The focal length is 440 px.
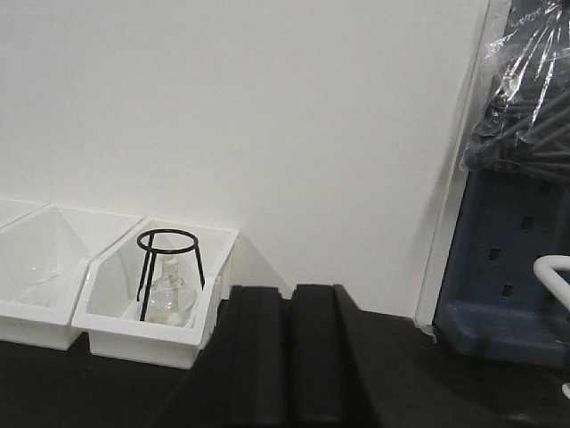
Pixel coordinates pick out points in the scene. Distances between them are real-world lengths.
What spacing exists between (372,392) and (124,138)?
690 mm

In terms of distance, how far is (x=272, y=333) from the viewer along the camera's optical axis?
93 mm

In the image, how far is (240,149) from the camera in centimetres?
69.0

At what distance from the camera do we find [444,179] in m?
0.683

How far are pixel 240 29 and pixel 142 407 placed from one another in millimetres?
507

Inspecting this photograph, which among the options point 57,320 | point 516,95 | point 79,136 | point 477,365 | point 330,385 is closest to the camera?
point 330,385

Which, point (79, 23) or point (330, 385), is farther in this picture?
point (79, 23)

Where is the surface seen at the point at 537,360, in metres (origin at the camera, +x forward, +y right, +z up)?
(0.624, 0.356, -0.226)

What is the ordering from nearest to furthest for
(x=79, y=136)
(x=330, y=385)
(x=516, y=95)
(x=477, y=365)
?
(x=330, y=385) → (x=516, y=95) → (x=477, y=365) → (x=79, y=136)

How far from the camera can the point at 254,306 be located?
0.104 metres

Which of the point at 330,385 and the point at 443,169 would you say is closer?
the point at 330,385

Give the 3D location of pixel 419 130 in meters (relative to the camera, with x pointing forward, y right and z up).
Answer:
(0.668, 0.204, 0.104)

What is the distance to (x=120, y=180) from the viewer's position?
71.6cm

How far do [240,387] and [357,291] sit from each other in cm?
68.7

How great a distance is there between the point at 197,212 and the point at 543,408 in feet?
1.817

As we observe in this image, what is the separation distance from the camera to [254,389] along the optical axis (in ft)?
0.250

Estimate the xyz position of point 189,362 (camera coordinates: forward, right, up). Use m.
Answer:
(0.547, -0.116, -0.201)

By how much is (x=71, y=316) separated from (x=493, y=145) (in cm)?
55.9

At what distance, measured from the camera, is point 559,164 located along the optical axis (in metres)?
0.578

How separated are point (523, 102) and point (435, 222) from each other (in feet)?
0.715

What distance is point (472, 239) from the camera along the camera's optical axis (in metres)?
0.670

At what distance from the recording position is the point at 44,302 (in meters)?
0.638

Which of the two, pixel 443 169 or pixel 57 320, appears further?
pixel 443 169
